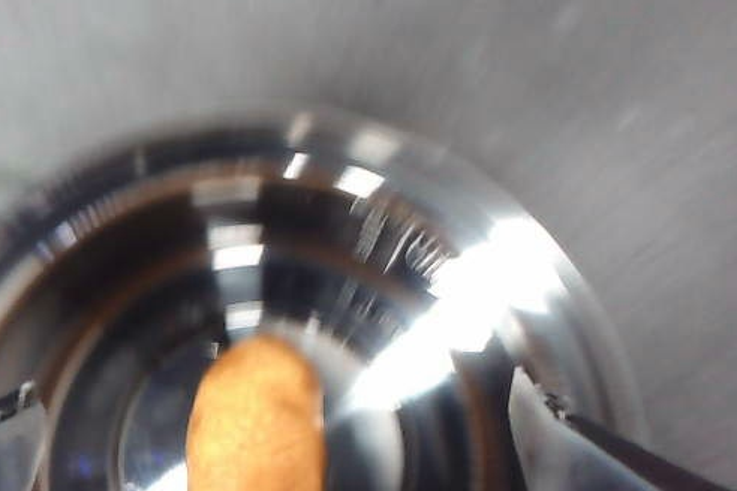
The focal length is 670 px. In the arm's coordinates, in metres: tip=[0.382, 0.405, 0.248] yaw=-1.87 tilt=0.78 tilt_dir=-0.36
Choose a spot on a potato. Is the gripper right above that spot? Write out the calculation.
Potato: pixel (255, 476)
Spot straight below the gripper: (258, 472)
Error right in the image ≈ -0.001 m
Error up in the image ≈ -0.001 m
Image right, in the arm's axes = (cos(yaw), sin(yaw)) = (cos(-1.87), sin(-1.87)) = (-0.295, -0.956)
Image up, in the arm's axes = (-sin(yaw), cos(yaw)) = (0.956, -0.295)
Move = error right * image right + error up * image up = -0.001 * (-0.295, -0.956) + (-0.001) * (0.956, -0.295) = (-0.001, 0.001) m
New position = tip + move = (0.382, 0.405) + (-0.001, 0.001) = (0.381, 0.406) m
Distance to move = sqrt((-0.001)^2 + 0.001^2) = 0.001 m
Lined up (within 0.02 m)? 0.001 < 0.02, so yes
